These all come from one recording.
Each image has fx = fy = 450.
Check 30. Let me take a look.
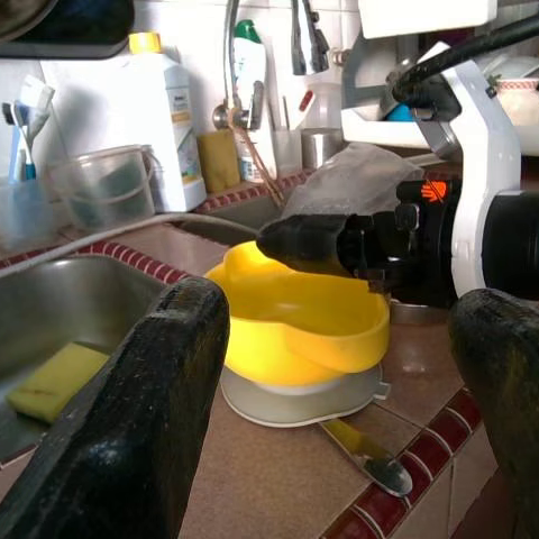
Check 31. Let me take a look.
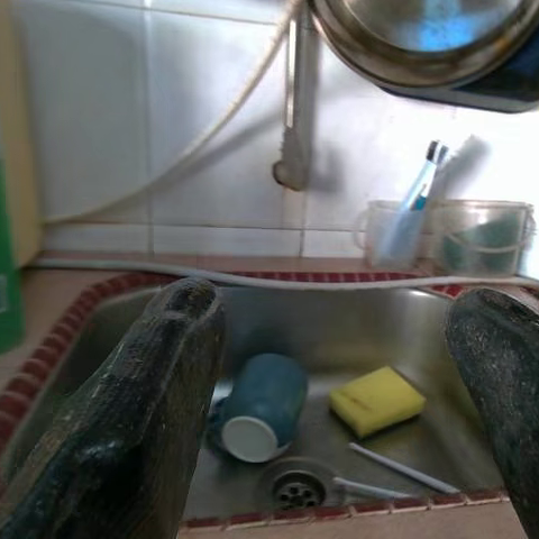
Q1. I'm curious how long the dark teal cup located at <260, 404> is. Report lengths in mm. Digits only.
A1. 115

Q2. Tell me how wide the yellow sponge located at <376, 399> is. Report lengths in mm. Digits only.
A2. 70

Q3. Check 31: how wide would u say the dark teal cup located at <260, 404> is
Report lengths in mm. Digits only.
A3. 76

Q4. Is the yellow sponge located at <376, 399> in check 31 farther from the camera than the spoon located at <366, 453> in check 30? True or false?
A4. True

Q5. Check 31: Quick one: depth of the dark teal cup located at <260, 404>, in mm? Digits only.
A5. 428

